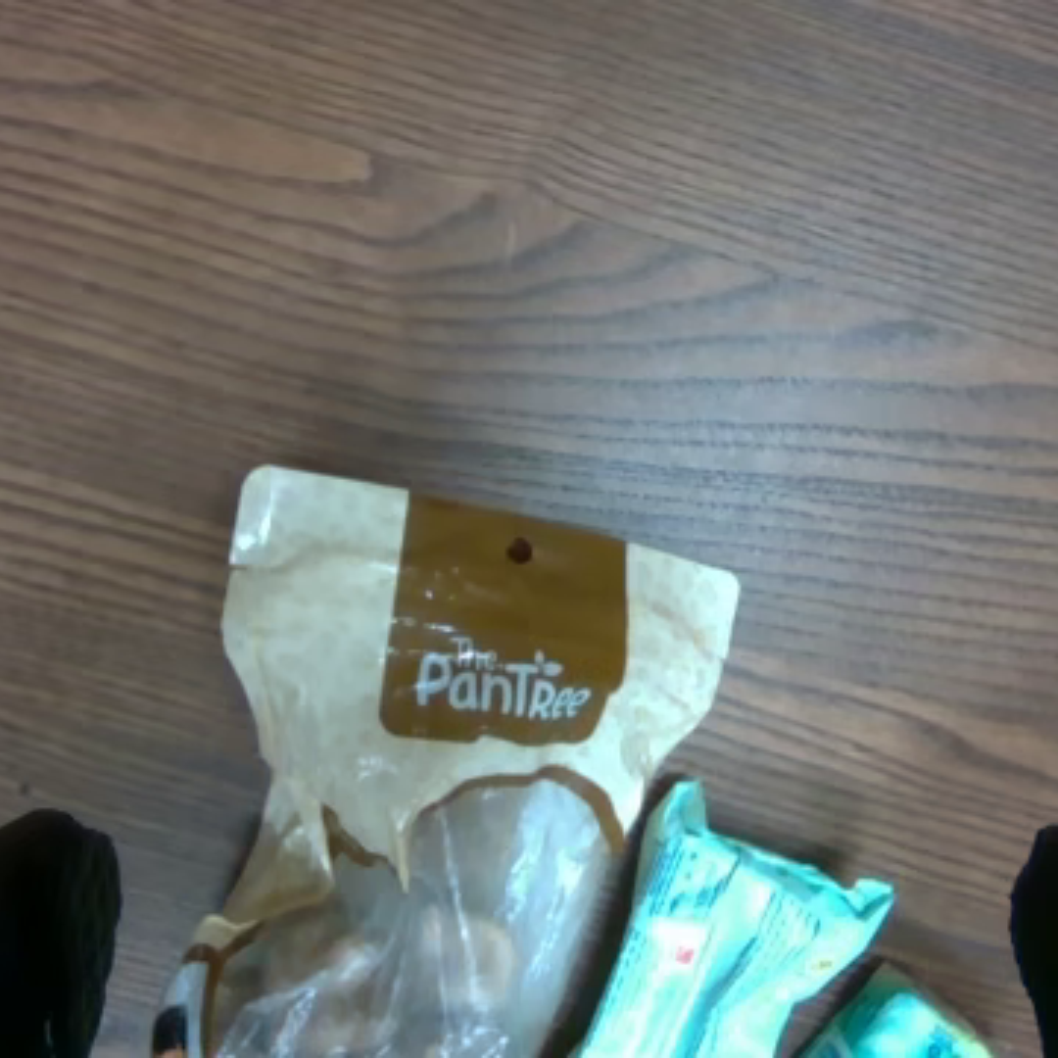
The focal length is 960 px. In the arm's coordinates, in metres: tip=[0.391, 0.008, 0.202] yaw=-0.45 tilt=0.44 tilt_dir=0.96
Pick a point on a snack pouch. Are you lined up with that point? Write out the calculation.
Snack pouch: at (477, 648)
Where the gripper would land: (507, 647)
Offset right in the picture ≈ -0.008 m
Offset up in the picture ≈ 0.001 m
Picture right, in the arm's axes = (cos(yaw), sin(yaw)) = (cos(-0.45), sin(-0.45)) = (0.900, -0.435)
Picture up, in the arm's axes = (-sin(yaw), cos(yaw)) = (0.435, 0.900)
Move = offset right · picture right + offset up · picture up = -0.008 · (0.900, -0.435) + 0.001 · (0.435, 0.900) = (-0.007, 0.004) m
Target = tip + move = (0.391, 0.008) + (-0.007, 0.004) = (0.384, 0.012) m
Distance to move = √((-0.007)² + 0.004²) = 0.008 m
Lined up (within 0.02 m)? 0.008 < 0.02, so yes
